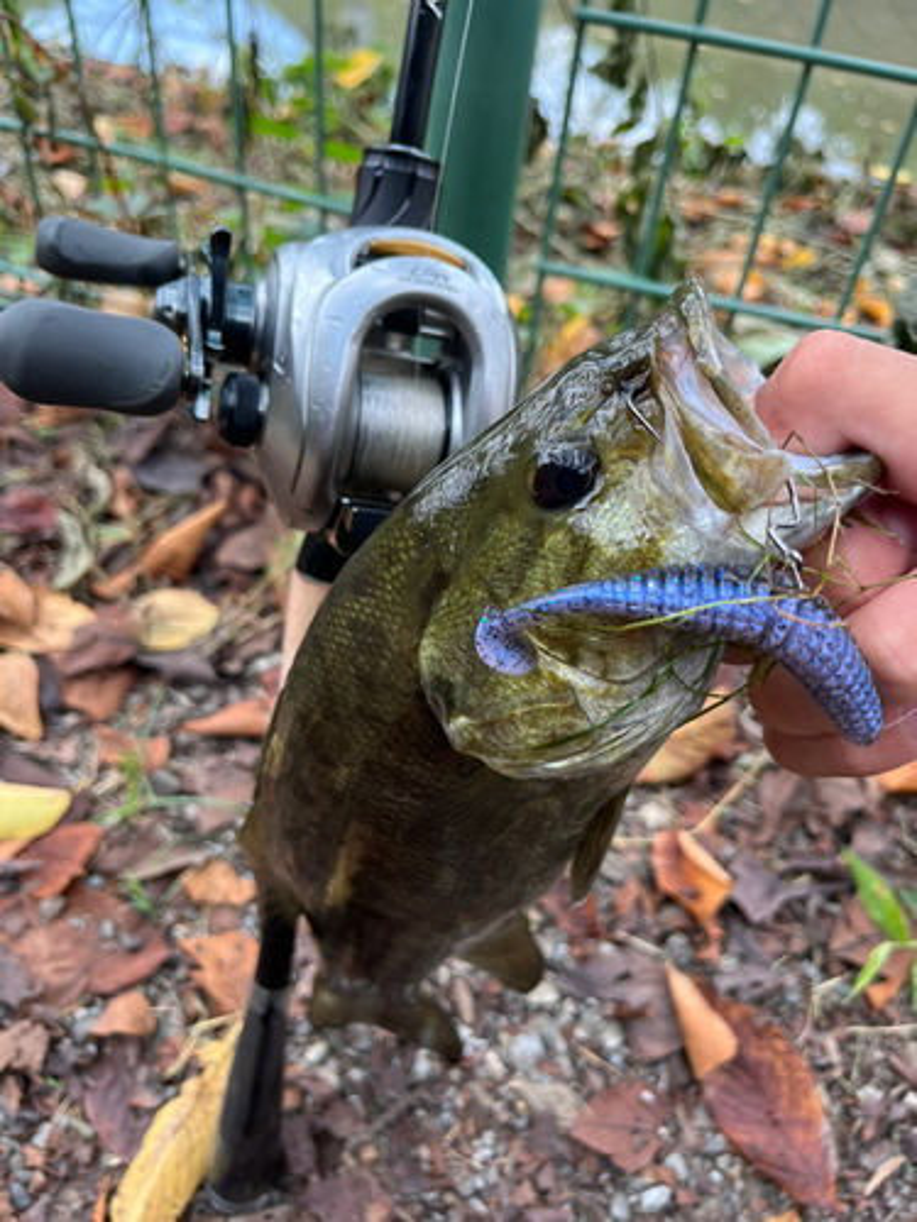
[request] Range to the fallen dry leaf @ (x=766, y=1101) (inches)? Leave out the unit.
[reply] 18.8
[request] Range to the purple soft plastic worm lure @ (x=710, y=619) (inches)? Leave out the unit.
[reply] 10.1
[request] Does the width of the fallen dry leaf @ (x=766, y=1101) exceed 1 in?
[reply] Yep
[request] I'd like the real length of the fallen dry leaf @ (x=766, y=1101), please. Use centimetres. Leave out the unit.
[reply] 10.1
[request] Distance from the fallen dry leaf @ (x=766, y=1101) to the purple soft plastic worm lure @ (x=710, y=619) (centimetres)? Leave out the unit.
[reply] 28.4
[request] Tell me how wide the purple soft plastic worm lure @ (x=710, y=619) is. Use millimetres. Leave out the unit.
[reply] 13
